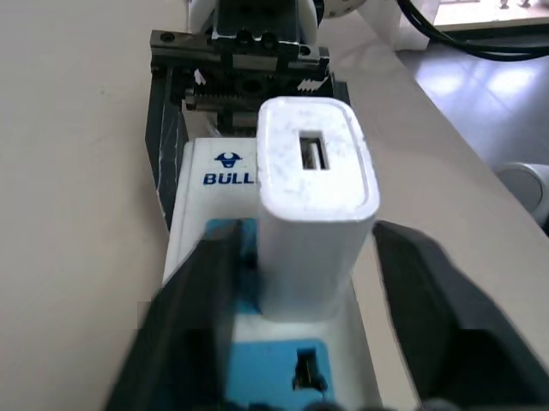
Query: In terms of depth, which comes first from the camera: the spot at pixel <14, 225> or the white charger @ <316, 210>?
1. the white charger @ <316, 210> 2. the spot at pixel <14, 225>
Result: 1.
